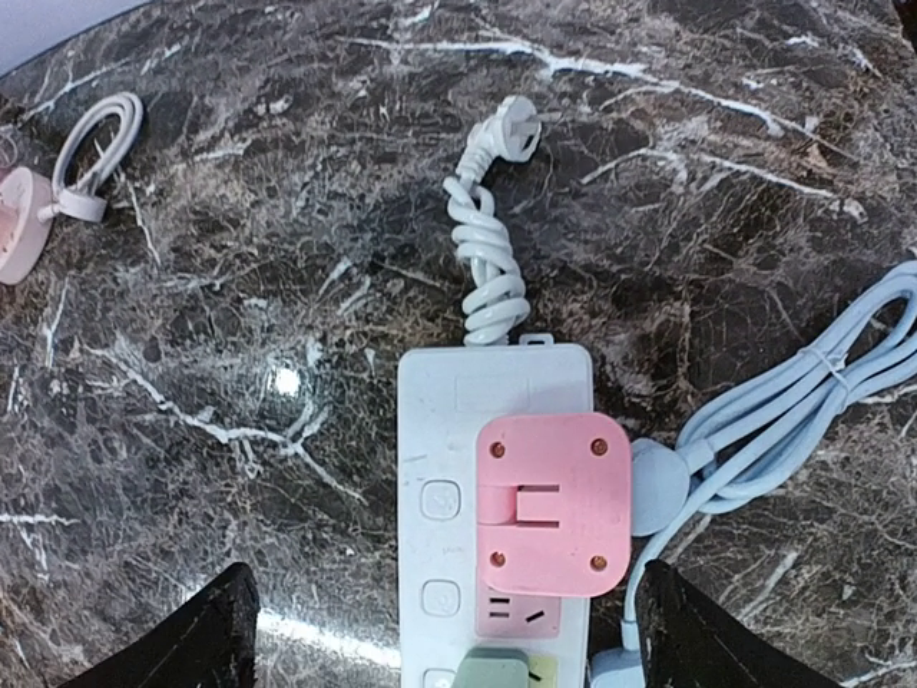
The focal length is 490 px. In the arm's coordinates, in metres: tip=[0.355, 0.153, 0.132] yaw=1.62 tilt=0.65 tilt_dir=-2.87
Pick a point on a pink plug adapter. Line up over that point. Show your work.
Pink plug adapter: pixel (552, 472)
Where the gripper would land: (483, 528)
Gap right in the image ≈ 0.025 m
Gap up in the image ≈ 0.021 m
Image right, in the arm's axes = (cos(yaw), sin(yaw)) = (cos(1.62), sin(1.62)) = (-0.049, 0.999)
Image up, in the arm's axes = (-sin(yaw), cos(yaw)) = (-0.999, -0.049)
Move = gap right · image right + gap up · image up = 0.025 · (-0.049, 0.999) + 0.021 · (-0.999, -0.049) = (-0.022, 0.024) m
Goal = tip + move = (0.355, 0.153) + (-0.022, 0.024) = (0.333, 0.177) m
Length of the move = √((-0.022)² + 0.024²) = 0.033 m
Already lined up (within 0.02 m)? 0.033 ≥ 0.02, so no
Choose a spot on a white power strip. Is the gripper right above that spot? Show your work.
White power strip: pixel (453, 390)
Where the gripper would land: (483, 528)
Gap right in the image ≈ -0.012 m
Gap up in the image ≈ 0.052 m
Image right, in the arm's axes = (cos(yaw), sin(yaw)) = (cos(1.62), sin(1.62)) = (-0.049, 0.999)
Image up, in the arm's axes = (-sin(yaw), cos(yaw)) = (-0.999, -0.049)
Move = gap right · image right + gap up · image up = -0.012 · (-0.049, 0.999) + 0.052 · (-0.999, -0.049) = (-0.051, -0.015) m
Goal = tip + move = (0.355, 0.153) + (-0.051, -0.015) = (0.304, 0.138) m
Length of the move = √((-0.051)² + (-0.015)²) = 0.053 m
Lined up (within 0.02 m)? 0.053 ≥ 0.02, so no
